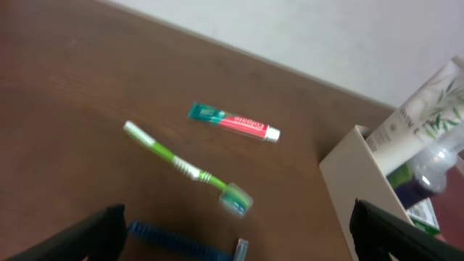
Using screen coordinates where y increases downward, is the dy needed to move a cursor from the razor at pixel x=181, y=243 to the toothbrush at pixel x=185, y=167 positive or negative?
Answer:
Negative
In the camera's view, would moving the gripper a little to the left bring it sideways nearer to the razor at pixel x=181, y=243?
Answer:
Yes
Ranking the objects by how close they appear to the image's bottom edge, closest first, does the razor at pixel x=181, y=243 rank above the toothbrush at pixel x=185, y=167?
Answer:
Yes
